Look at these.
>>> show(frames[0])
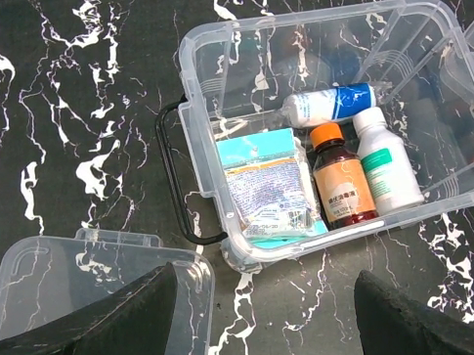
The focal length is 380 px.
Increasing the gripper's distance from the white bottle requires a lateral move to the left.
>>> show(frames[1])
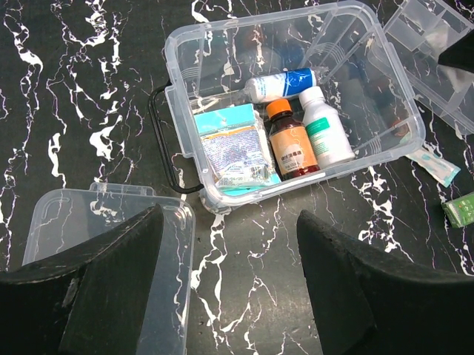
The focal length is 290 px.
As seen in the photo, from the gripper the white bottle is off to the right.
